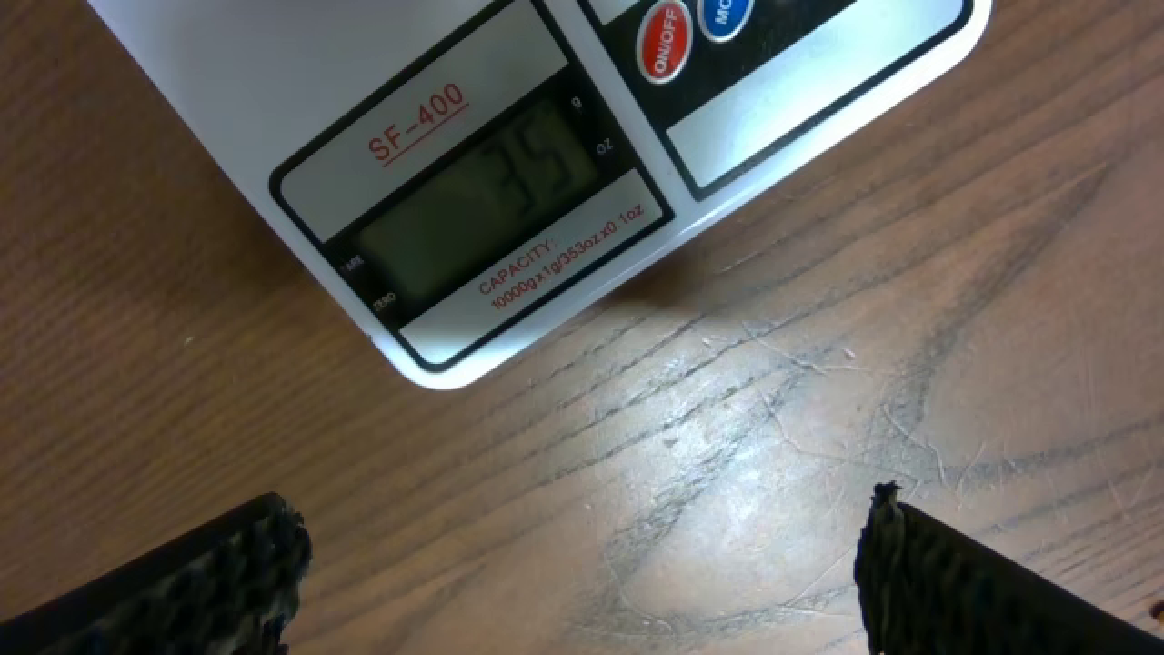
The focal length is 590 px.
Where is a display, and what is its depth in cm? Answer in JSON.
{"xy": [502, 190], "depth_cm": 12.5}
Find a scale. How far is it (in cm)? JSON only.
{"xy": [482, 148], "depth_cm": 12.2}
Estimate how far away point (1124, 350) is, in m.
0.155
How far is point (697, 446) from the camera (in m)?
0.162
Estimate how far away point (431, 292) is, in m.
0.132
